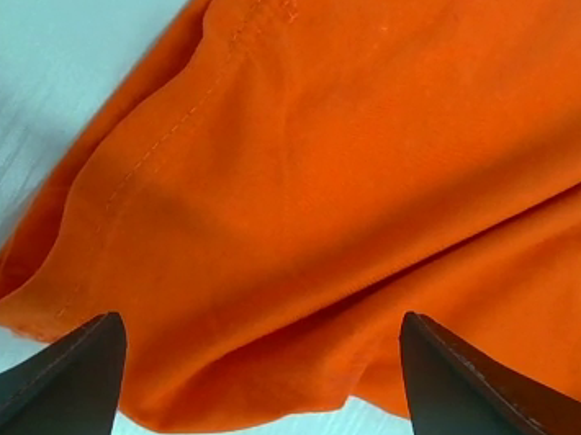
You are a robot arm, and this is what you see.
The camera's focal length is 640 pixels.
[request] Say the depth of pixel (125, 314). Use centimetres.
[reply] 18.2 cm
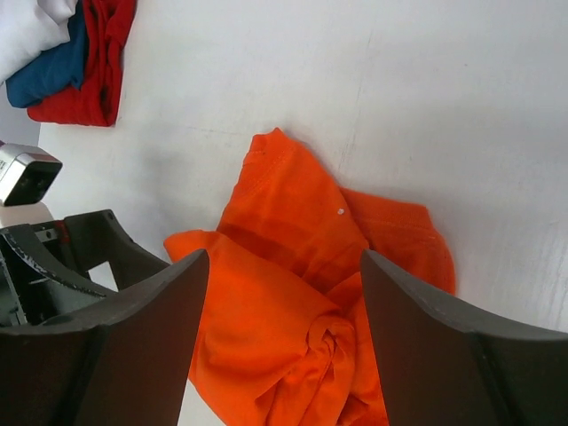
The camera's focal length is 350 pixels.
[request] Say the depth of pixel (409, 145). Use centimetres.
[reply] 24.0 cm
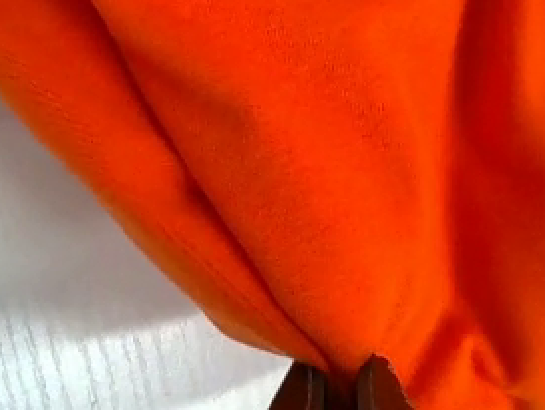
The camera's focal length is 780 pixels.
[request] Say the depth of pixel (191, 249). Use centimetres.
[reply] 14.2 cm
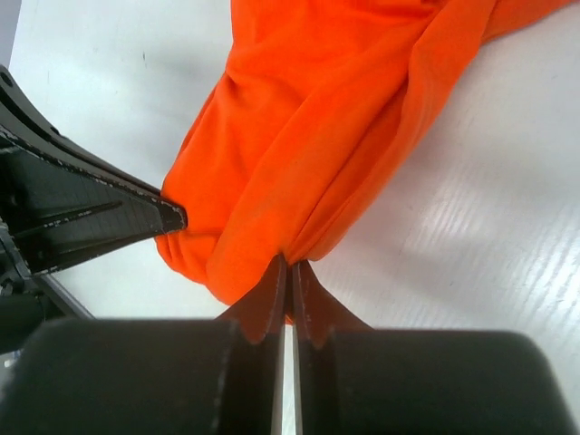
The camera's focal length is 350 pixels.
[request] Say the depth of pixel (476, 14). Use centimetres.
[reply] 17.9 cm
